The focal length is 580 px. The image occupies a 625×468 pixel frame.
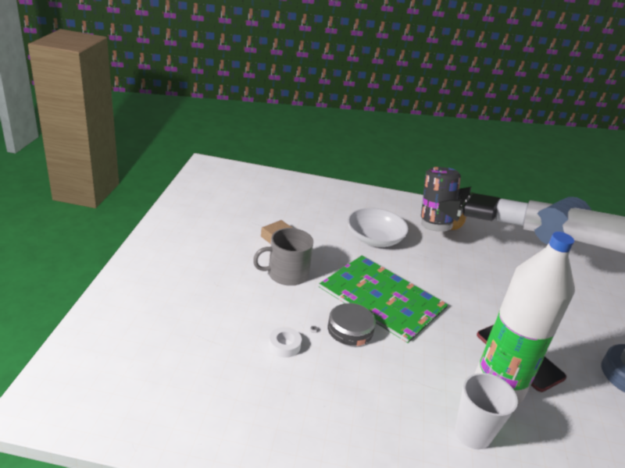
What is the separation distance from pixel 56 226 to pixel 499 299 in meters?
1.969

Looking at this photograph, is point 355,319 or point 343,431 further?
point 355,319

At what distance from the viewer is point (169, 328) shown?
1.016 meters

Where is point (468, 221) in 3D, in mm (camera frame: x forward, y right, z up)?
(1438, 386, 30)

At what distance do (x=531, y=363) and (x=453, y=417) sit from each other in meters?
0.149

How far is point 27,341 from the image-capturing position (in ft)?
6.349

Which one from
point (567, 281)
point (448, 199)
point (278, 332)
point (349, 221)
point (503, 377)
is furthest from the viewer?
point (349, 221)

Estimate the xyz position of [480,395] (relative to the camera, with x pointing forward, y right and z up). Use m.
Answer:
(0.899, 0.261, -0.250)

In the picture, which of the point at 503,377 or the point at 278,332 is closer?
the point at 503,377

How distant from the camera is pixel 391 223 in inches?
53.36

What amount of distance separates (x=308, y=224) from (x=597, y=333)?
25.35 inches

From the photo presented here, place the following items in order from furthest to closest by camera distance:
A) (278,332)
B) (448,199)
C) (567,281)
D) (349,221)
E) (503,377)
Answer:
(349,221) → (448,199) → (278,332) → (503,377) → (567,281)

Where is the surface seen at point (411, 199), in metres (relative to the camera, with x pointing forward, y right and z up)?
(1.499, 0.255, 0.090)

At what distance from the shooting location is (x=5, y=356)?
73.73 inches

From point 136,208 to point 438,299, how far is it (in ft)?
6.108

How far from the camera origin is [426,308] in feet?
3.701

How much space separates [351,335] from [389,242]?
311 mm

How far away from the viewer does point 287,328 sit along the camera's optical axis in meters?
1.023

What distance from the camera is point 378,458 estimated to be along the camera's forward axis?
84.8 centimetres

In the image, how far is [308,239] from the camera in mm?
1163

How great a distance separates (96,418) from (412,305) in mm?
598

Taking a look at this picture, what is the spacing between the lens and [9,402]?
85.5 centimetres

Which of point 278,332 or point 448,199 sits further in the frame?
point 448,199
